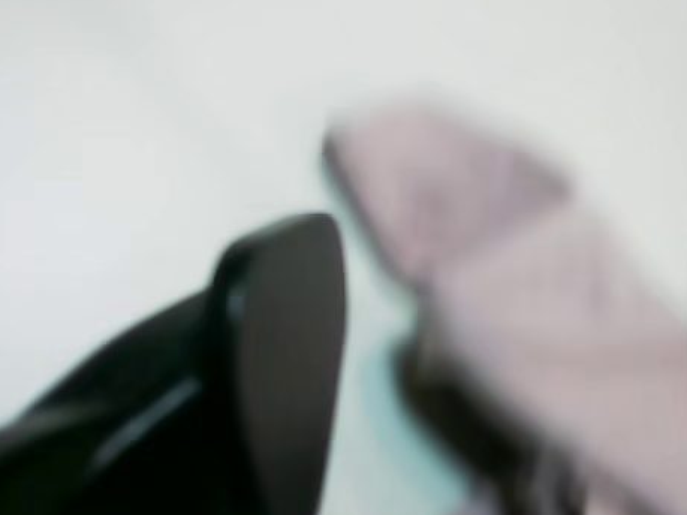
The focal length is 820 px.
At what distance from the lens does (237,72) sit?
264 millimetres

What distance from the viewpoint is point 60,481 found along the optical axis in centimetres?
7.2

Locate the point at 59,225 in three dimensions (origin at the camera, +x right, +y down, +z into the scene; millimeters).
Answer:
(-68, -7, 225)

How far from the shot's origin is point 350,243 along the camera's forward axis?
0.256m

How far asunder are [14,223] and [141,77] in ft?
0.186

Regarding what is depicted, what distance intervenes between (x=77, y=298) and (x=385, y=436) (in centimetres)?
8.8

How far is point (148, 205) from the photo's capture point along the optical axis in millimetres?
237

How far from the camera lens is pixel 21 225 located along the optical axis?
0.222m

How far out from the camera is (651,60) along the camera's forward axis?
1.174 feet

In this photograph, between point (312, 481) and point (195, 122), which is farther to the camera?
point (195, 122)

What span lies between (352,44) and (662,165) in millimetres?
144

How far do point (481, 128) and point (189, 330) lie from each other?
0.222m

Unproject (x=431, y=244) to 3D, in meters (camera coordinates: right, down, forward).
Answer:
(0.029, -0.004, 0.266)

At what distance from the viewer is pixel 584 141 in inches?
12.52

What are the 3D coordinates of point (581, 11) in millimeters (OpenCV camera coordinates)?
(103, -107, 347)

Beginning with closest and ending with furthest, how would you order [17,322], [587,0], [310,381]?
[310,381] < [17,322] < [587,0]

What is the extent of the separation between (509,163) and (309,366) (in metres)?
0.204

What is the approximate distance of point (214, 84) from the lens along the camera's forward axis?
0.851 ft

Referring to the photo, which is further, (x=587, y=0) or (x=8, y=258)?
(x=587, y=0)

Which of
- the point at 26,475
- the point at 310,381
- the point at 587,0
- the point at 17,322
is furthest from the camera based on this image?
the point at 587,0

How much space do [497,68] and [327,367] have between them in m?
0.229

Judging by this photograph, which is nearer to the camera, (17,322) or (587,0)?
(17,322)

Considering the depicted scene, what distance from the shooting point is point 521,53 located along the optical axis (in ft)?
1.055
